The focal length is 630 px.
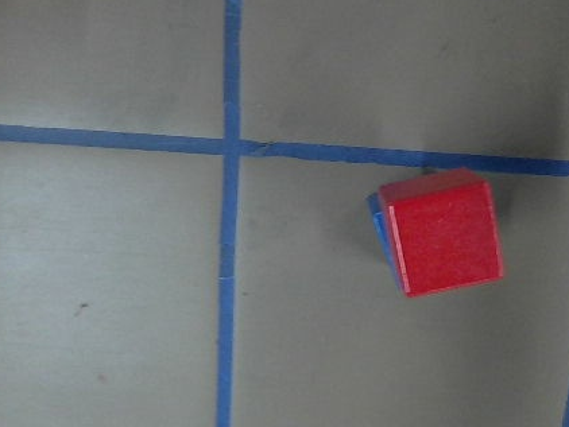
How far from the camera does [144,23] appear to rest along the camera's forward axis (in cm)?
37.5

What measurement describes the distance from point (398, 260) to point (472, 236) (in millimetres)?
37

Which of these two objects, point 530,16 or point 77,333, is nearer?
point 530,16

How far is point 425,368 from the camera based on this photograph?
0.411 m

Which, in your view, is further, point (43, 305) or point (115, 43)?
point (43, 305)

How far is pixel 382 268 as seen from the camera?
398mm

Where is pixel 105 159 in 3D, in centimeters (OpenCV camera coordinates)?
(-10.9, -3.3, 39.2)

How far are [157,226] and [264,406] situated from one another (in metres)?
0.142

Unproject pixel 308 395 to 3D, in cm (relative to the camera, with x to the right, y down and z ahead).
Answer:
(1.6, 12.3, 41.9)

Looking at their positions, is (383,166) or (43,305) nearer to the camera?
(383,166)

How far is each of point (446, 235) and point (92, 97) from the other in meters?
0.226

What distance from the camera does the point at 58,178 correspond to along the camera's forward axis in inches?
15.60

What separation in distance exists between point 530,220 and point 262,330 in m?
0.185

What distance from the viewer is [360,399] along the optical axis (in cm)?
41.8

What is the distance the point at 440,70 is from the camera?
14.64 inches

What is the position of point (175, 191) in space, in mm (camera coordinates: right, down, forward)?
(-67, -13, 395)

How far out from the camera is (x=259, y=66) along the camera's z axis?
1.235ft

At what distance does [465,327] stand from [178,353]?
19.1 cm

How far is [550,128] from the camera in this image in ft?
1.231

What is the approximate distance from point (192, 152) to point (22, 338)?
0.171 meters

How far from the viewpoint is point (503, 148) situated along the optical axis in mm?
379
